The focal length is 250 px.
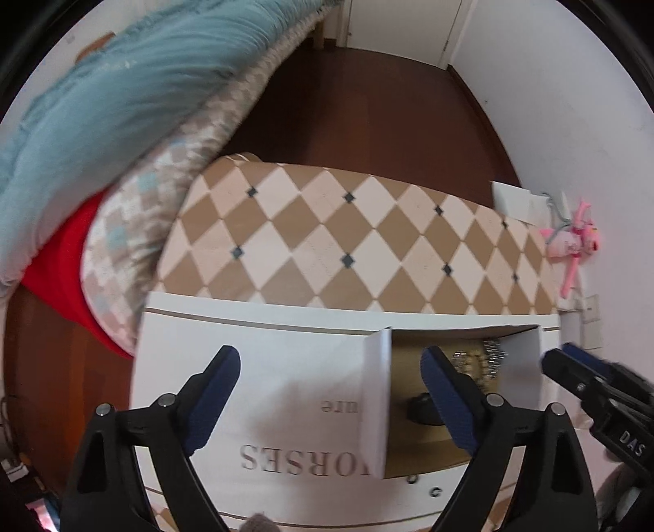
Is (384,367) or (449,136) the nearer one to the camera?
(384,367)

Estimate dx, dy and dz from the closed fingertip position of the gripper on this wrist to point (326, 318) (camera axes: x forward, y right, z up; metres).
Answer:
(0.119, -0.002, -0.005)

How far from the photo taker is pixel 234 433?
20.3 centimetres

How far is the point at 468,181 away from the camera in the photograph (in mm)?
961

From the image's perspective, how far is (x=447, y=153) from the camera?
1.00 metres

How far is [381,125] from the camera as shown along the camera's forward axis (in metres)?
1.02

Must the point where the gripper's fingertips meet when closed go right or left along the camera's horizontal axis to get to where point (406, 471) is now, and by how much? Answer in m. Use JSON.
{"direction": "right", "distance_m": 0.061}

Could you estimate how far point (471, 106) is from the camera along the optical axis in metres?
1.20

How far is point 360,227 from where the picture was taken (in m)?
0.29

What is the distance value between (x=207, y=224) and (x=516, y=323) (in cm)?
41.8

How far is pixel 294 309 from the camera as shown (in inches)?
9.85

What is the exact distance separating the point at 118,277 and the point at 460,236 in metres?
0.45

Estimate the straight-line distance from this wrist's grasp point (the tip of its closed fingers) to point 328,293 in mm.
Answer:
129

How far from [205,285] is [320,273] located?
0.13 m

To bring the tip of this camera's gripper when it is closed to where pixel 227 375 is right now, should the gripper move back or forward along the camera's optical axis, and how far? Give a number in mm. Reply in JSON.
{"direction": "back", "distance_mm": 39}

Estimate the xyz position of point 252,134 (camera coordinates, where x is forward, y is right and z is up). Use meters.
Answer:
(0.938, -0.335, 0.633)

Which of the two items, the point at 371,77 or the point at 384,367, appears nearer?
the point at 384,367

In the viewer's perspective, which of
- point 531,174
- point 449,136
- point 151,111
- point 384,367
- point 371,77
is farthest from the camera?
point 371,77

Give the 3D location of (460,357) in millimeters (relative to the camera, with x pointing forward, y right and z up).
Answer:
(241, 146, -88)

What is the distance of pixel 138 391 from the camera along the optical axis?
203 mm

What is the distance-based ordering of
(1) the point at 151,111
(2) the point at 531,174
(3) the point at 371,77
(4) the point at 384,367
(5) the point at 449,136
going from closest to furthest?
1. (4) the point at 384,367
2. (1) the point at 151,111
3. (2) the point at 531,174
4. (5) the point at 449,136
5. (3) the point at 371,77

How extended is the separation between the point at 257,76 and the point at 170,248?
0.47 metres

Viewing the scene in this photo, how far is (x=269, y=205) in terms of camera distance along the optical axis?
288 millimetres

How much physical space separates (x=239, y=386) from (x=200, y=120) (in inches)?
16.62

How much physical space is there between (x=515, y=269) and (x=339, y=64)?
5.623 ft

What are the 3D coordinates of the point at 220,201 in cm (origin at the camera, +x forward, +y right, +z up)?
(28.6, -13.7, 9.7)

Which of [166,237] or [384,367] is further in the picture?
[166,237]
